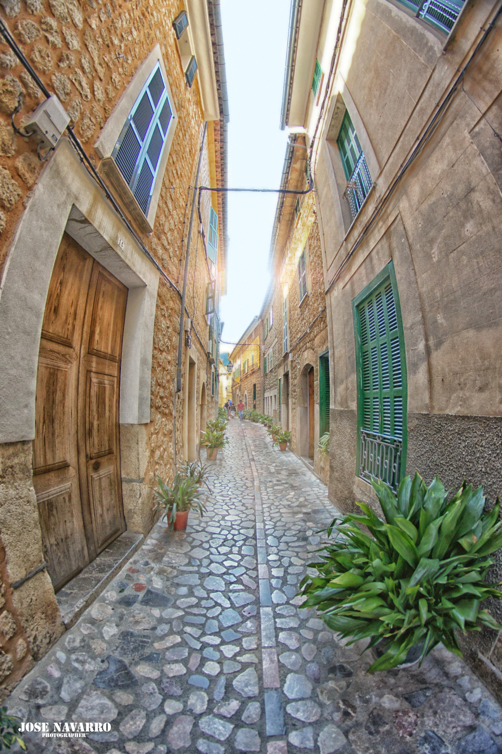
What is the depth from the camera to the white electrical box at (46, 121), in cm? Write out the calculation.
Edge pixels: (26, 131), (58, 99)
True size across the line of sight ≈ 27.3 cm
Apparent size = sqrt((58 - 26)^2 + (131 - 99)^2) = 45 px
Focal length ≈ 300 px
Depth = focal length * true size / apparent size = 300 * 27.3 / 45 = 182.0 cm
